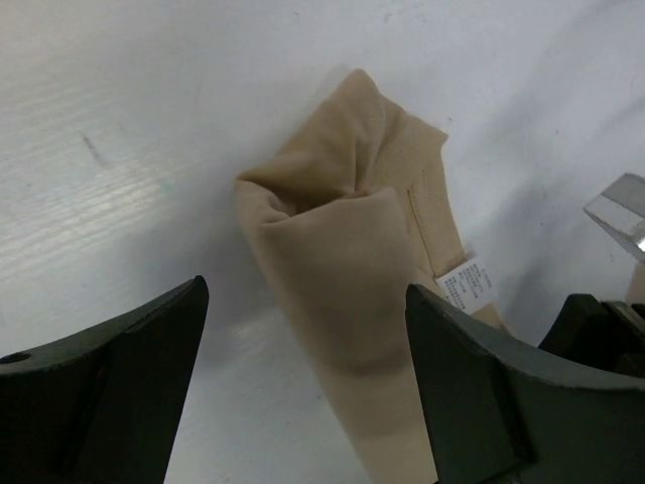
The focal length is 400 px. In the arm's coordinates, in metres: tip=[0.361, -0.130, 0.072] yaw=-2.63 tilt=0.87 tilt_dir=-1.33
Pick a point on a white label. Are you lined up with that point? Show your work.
White label: at (469, 287)
Spot straight below the gripper: (296, 285)
Offset right in the picture ≈ 0.121 m
Offset up in the picture ≈ -0.013 m
Picture right, in the arm's axes = (cos(yaw), sin(yaw)) = (cos(-2.63), sin(-2.63)) = (-0.872, -0.490)
Picture up, in the arm's axes = (-sin(yaw), cos(yaw)) = (0.490, -0.872)
Move = offset right × picture right + offset up × picture up = 0.121 × (-0.872, -0.490) + (-0.013) × (0.490, -0.872) = (-0.112, -0.048) m
New position = tip + move = (0.361, -0.130) + (-0.112, -0.048) = (0.249, -0.178) m
Distance to move = √((-0.112)² + (-0.048)²) = 0.122 m
Lined up (within 0.02 m)? 0.122 ≥ 0.02, so no
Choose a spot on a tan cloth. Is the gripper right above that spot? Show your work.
Tan cloth: at (346, 217)
Spot straight below the gripper: (296, 285)
Offset right in the picture ≈ 0.019 m
Offset up in the picture ≈ 0.028 m
Picture right, in the arm's axes = (cos(yaw), sin(yaw)) = (cos(-2.63), sin(-2.63)) = (-0.872, -0.490)
Picture up, in the arm's axes = (-sin(yaw), cos(yaw)) = (0.490, -0.872)
Move = offset right × picture right + offset up × picture up = 0.019 × (-0.872, -0.490) + 0.028 × (0.490, -0.872) = (-0.003, -0.034) m
New position = tip + move = (0.361, -0.130) + (-0.003, -0.034) = (0.358, -0.164) m
Distance to move = √((-0.003)² + (-0.034)²) = 0.034 m
Lined up (within 0.02 m)? 0.034 ≥ 0.02, so no
